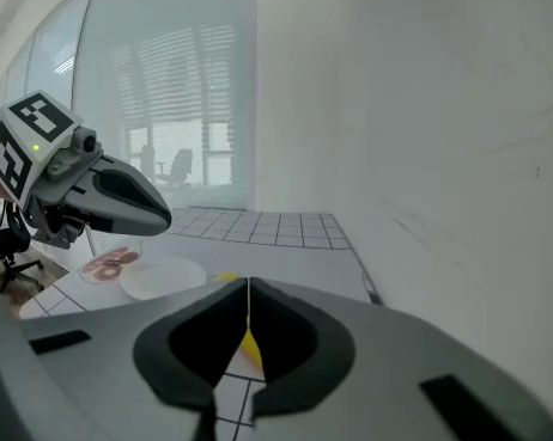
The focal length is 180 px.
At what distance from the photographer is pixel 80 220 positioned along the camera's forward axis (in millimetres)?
99

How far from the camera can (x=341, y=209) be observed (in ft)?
1.736

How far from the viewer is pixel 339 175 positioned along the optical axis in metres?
0.543

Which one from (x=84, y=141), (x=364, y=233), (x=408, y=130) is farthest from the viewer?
(x=364, y=233)

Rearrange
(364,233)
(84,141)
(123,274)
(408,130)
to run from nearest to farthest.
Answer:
(84,141) < (408,130) < (123,274) < (364,233)

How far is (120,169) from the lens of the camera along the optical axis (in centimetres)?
15.6

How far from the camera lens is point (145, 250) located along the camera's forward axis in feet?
1.226

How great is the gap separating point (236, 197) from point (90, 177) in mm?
538

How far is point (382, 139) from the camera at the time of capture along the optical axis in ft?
0.957

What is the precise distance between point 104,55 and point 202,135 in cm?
72.3

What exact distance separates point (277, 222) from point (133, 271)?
39.8cm

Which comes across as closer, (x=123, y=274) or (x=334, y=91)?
(x=123, y=274)

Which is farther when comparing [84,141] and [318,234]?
[318,234]

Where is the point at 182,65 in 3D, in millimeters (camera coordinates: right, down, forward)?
(-329, -561, 451)

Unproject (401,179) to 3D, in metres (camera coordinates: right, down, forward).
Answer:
(0.191, -0.055, 0.248)

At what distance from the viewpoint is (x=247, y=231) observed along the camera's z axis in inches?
19.72

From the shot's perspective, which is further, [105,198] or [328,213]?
[328,213]

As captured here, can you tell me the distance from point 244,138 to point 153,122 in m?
0.386

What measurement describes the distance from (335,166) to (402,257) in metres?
0.405

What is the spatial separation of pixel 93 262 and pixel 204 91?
2.028 feet

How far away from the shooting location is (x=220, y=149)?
0.577 meters

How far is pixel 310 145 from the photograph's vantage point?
0.553 metres

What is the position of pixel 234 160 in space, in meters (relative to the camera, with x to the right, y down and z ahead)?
(-0.146, -0.207, 0.591)
